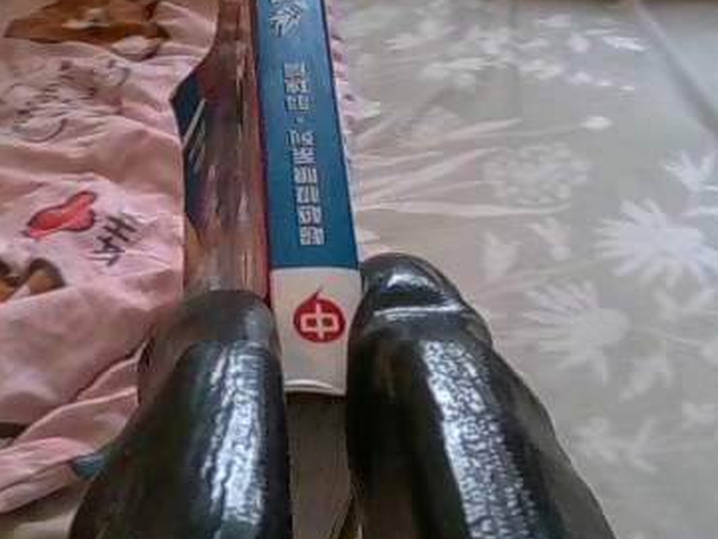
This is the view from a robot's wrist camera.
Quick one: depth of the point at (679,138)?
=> 26.3 in.
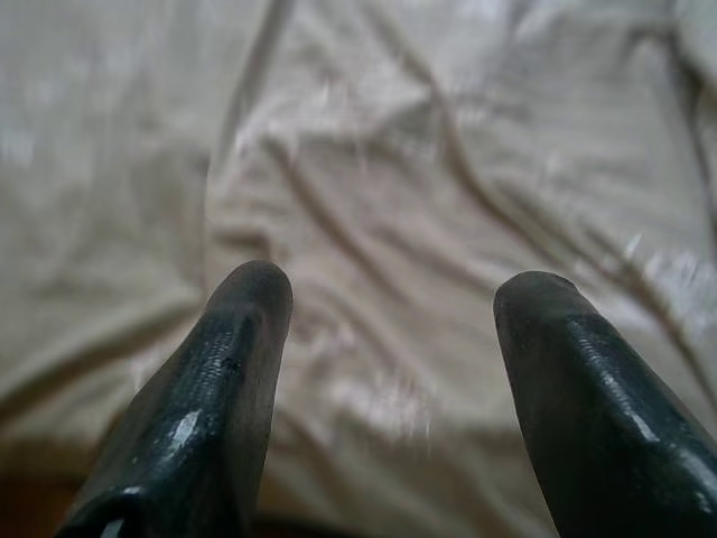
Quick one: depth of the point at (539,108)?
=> 14.6 in.
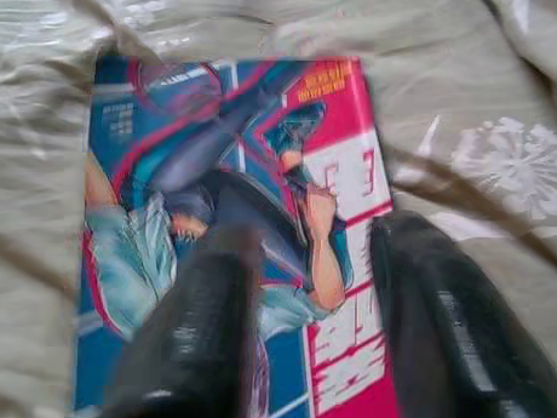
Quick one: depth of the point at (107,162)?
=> 9.4 in.
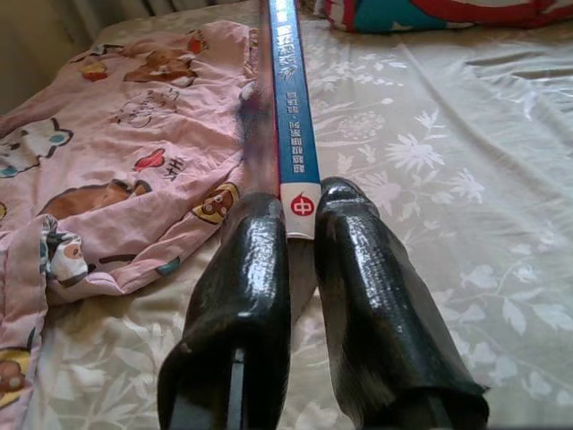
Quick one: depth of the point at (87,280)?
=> 16.1 in.
